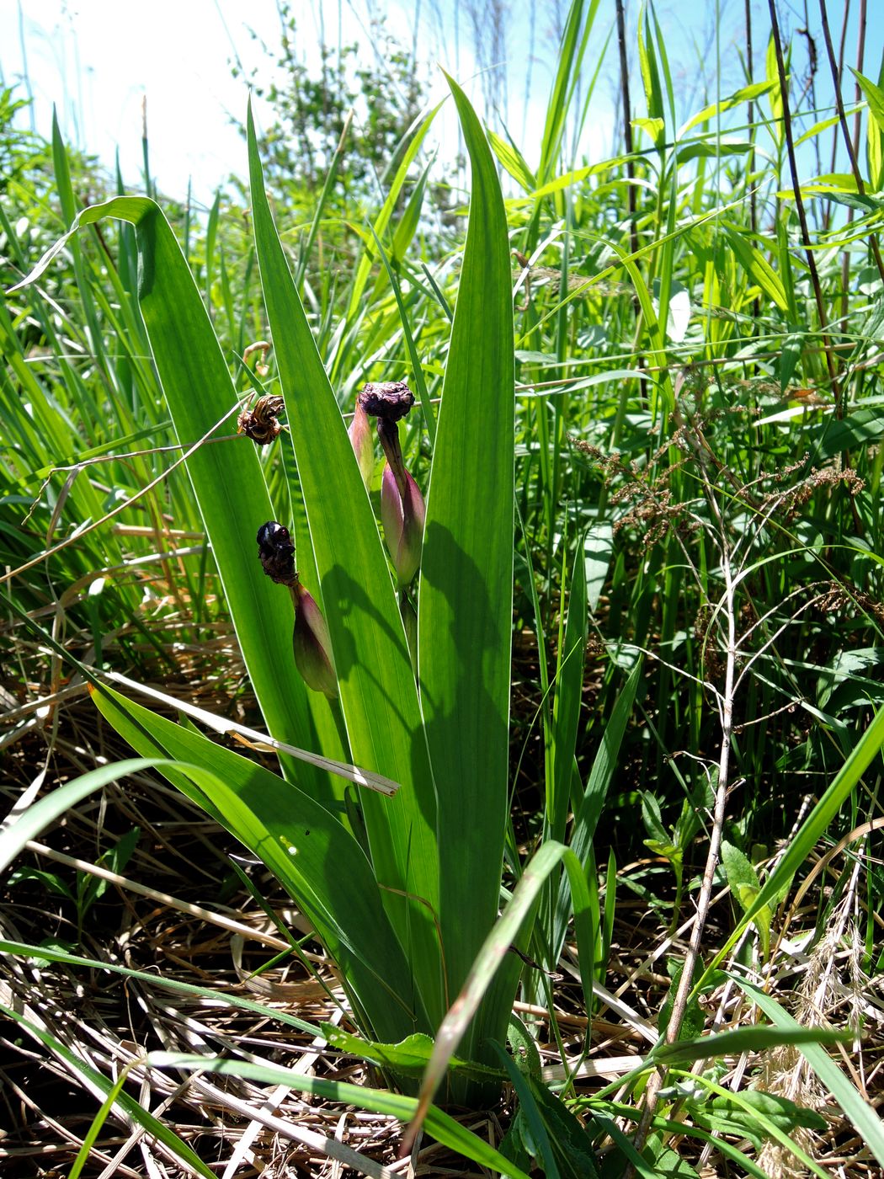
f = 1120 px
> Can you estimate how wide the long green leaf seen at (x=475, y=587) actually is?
About 3.0 cm
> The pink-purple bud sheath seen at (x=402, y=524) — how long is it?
About 4.4 cm
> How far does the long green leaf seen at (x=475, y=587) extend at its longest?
About 33.7 cm
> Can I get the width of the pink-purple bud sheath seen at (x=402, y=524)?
About 1.4 cm
